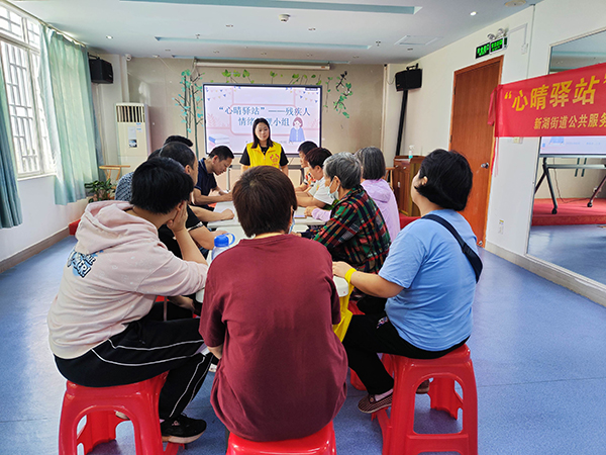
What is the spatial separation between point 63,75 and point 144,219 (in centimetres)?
472

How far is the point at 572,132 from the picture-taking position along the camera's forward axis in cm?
326

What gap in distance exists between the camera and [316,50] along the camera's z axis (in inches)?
232

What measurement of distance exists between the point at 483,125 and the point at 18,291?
5067 millimetres

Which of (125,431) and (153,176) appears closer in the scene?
(153,176)

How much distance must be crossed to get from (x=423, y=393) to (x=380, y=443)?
13.9 inches

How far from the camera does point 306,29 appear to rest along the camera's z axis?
4746 mm

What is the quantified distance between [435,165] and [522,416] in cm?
127

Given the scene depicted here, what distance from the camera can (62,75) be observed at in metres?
4.81

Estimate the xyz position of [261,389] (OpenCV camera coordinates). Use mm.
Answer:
(-101, 392, 934)

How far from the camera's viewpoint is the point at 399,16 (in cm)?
417

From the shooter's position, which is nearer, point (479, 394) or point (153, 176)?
point (153, 176)

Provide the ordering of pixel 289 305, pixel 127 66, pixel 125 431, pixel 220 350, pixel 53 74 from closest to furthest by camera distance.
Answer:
1. pixel 289 305
2. pixel 220 350
3. pixel 125 431
4. pixel 53 74
5. pixel 127 66

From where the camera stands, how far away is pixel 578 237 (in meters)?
4.46

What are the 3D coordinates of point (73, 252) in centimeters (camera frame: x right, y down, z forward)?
(-73, 8, 124)

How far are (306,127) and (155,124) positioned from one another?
263cm

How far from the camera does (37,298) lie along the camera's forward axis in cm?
305

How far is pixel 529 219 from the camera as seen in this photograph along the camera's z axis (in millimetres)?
3857

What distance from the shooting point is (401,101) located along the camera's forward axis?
6941 mm

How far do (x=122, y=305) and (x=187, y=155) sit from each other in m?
1.16

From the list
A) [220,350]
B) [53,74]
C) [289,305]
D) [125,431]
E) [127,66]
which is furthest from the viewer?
[127,66]

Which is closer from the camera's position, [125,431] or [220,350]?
[220,350]

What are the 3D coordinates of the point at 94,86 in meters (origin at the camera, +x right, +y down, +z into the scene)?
(-3.35, -2.26, 6.20)
